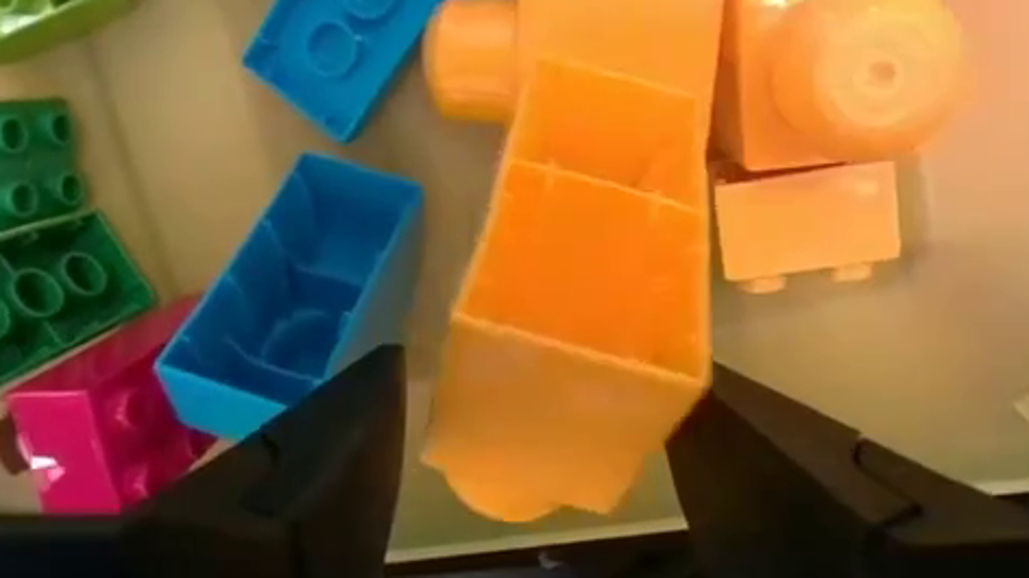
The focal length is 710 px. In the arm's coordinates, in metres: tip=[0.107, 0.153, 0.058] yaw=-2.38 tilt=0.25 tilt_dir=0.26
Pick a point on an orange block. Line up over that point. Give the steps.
Orange block: at (580, 295)
Where the gripper would land: (539, 376)
Offset right in the picture ≈ 0.007 m
Offset up in the picture ≈ 0.014 m
Picture right, in the arm's axes = (cos(yaw), sin(yaw)) = (cos(-2.38), sin(-2.38)) = (-0.724, -0.690)
Picture up, in the arm's axes = (-sin(yaw), cos(yaw)) = (0.690, -0.724)
Move = offset right × picture right + offset up × picture up = 0.007 × (-0.724, -0.690) + 0.014 × (0.690, -0.724) = (0.005, -0.015) m
Target = tip + move = (0.107, 0.153) + (0.005, -0.015) = (0.112, 0.138) m
Length of the move = √(0.005² + (-0.015)²) = 0.016 m
Already lined up (within 0.02 m)? 0.016 < 0.02, so yes
